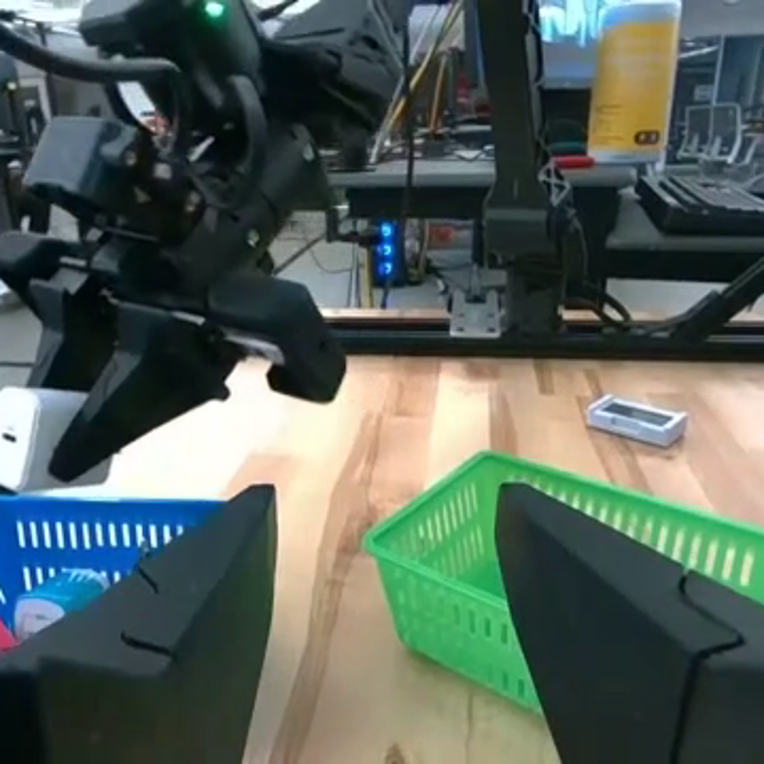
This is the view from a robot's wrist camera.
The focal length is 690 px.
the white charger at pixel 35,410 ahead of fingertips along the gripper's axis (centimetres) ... 15.6
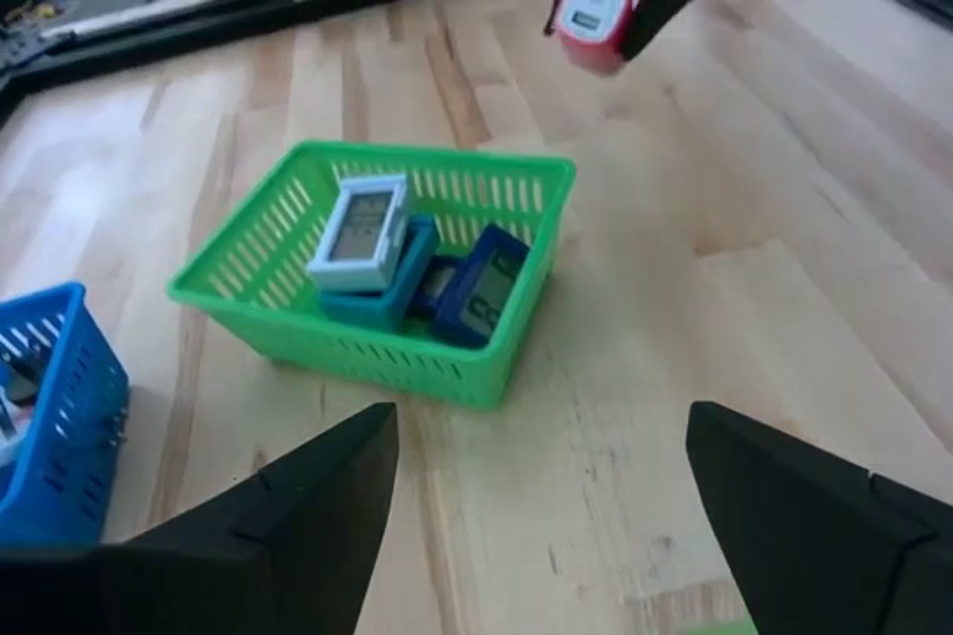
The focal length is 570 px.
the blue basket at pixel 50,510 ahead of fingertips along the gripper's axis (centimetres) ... 6.9
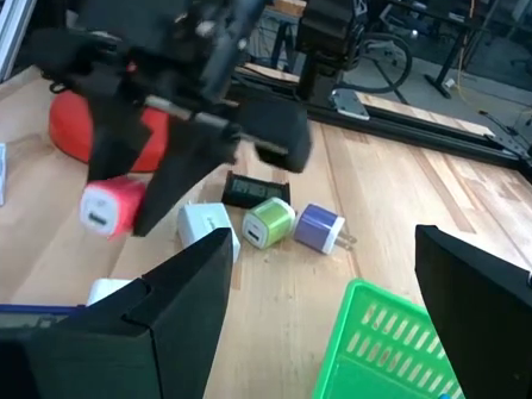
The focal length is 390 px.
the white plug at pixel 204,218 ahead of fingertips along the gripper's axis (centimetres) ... 16.9
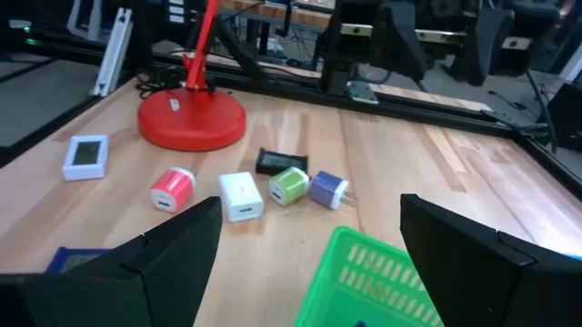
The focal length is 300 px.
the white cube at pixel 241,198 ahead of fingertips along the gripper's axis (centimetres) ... 16.2
